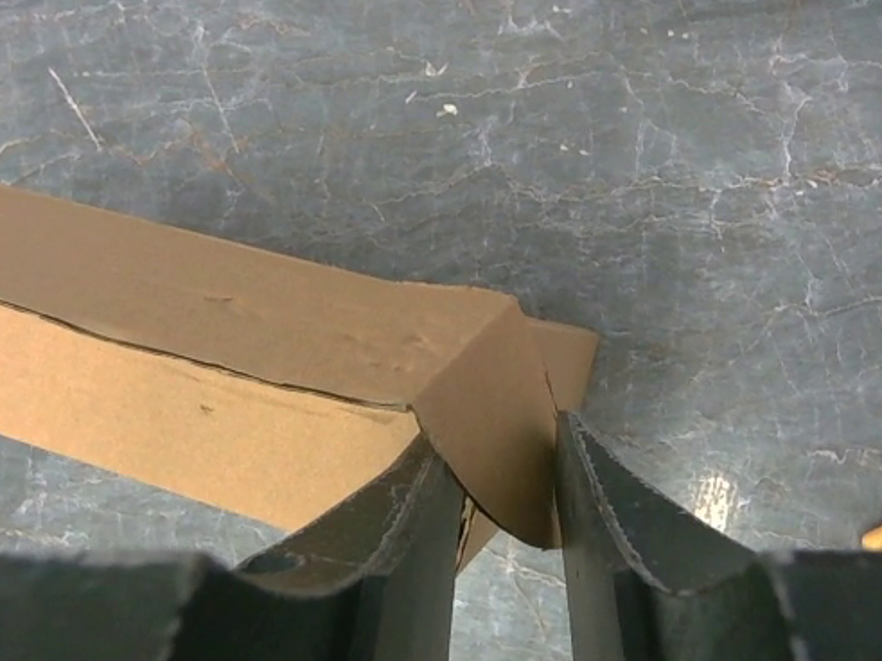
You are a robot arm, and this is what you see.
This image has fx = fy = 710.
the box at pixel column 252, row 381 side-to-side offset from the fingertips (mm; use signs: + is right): -58
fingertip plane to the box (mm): 13
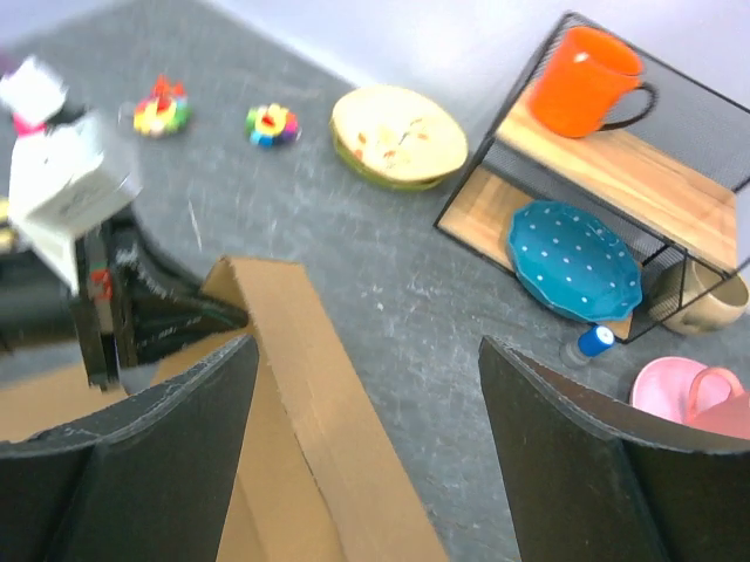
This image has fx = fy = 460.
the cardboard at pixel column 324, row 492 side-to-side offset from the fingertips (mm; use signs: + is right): -21
